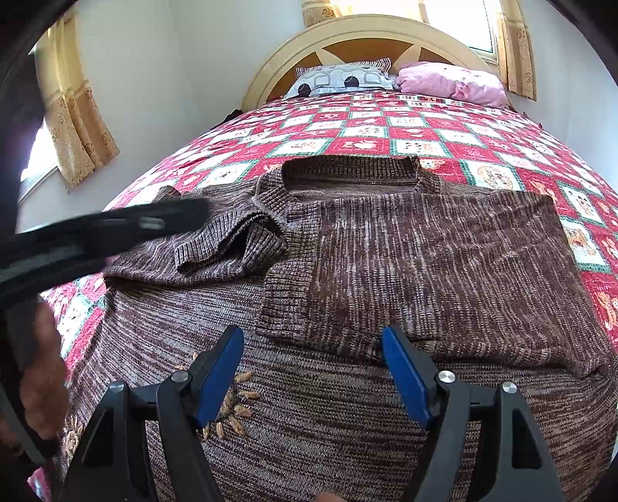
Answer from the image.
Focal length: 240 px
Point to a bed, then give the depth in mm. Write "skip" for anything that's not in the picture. (x=425, y=128), 372mm
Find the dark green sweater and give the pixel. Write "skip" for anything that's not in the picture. skip
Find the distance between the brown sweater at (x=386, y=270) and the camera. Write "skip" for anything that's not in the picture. Approximately 137mm
